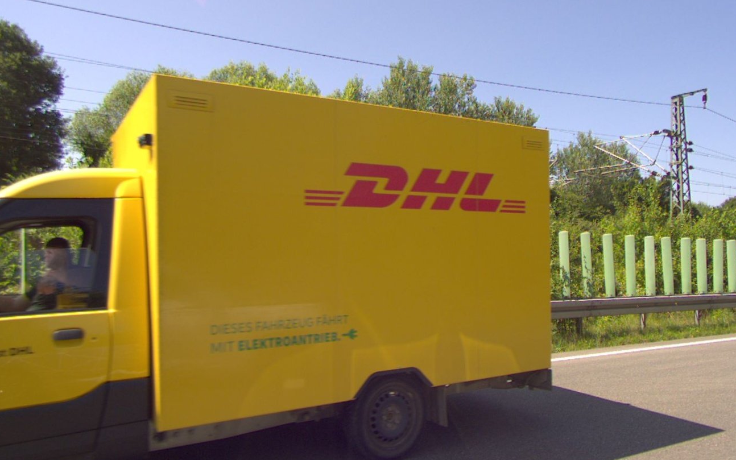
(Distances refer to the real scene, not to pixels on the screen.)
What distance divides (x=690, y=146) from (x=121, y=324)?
3284cm

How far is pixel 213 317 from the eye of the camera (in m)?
3.46

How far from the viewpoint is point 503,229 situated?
4542 mm

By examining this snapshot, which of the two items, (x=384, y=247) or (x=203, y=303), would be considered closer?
(x=203, y=303)

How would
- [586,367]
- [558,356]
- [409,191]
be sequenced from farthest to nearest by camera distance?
[586,367], [558,356], [409,191]

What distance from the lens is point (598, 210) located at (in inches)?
203

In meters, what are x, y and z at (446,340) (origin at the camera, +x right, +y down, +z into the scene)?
(0.59, 0.80, 4.21)

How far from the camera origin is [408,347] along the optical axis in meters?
4.03

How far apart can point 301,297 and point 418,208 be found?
106 cm

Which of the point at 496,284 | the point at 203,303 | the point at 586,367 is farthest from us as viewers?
the point at 586,367

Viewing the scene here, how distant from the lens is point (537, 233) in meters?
4.72

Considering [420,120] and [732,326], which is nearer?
[420,120]

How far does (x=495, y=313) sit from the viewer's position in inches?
176

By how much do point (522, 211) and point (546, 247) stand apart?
0.42 meters

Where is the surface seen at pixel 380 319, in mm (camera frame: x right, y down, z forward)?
(88, 605, 3892)

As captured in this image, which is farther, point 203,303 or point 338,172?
point 338,172

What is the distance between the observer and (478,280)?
4388mm

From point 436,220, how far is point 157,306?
2.05 meters

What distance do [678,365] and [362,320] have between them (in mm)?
5763

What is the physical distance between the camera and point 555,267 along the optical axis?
4.84 m

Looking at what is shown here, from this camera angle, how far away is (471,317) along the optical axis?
4336mm

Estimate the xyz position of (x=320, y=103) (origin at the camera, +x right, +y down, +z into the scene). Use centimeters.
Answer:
(-31, -80, 369)

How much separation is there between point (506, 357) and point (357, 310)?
1.62m
